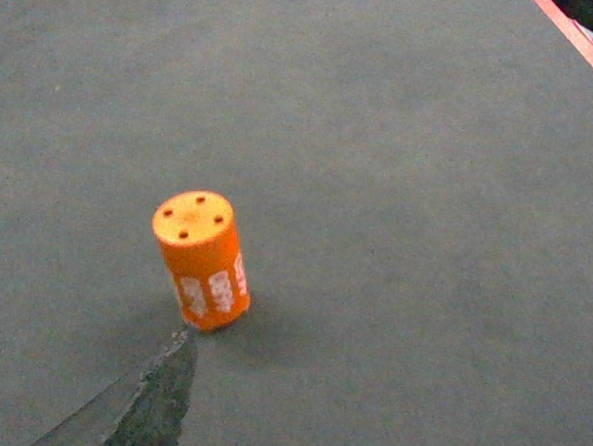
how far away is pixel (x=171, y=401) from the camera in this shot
About 3.7 inches.

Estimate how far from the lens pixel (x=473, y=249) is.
About 15.7 inches.

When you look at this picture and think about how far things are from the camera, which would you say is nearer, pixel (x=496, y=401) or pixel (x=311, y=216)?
Pixel (x=496, y=401).

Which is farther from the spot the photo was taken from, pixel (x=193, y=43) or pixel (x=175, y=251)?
Pixel (x=193, y=43).

